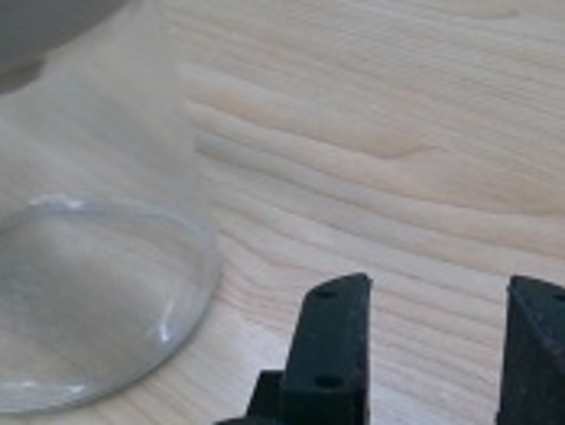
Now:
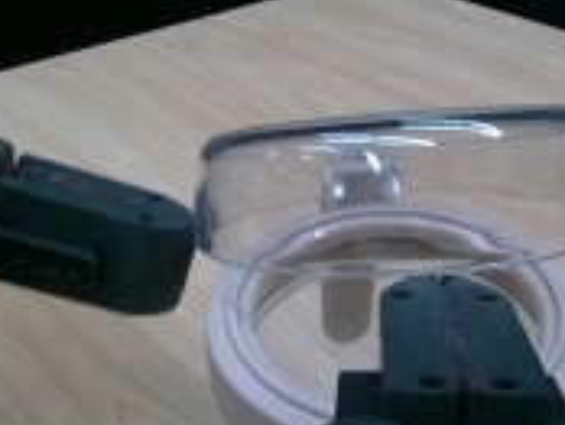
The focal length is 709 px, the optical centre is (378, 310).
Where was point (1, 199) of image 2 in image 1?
moved
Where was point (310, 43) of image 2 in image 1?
out of view
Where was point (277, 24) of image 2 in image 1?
out of view
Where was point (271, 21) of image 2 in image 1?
out of view
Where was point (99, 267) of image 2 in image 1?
moved
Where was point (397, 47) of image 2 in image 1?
out of view
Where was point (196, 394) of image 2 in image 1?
out of view
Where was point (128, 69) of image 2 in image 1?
out of view
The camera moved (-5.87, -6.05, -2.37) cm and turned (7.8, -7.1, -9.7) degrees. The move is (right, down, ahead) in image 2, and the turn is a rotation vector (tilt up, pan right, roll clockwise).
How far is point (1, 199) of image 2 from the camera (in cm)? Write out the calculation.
Match in image 1: it moved, so can't triangulate
Estimated depth ≈ 13.6 cm
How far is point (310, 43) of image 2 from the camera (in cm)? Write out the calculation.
Match in image 1: out of view, so can't triangulate
Estimated depth ≈ 52.3 cm
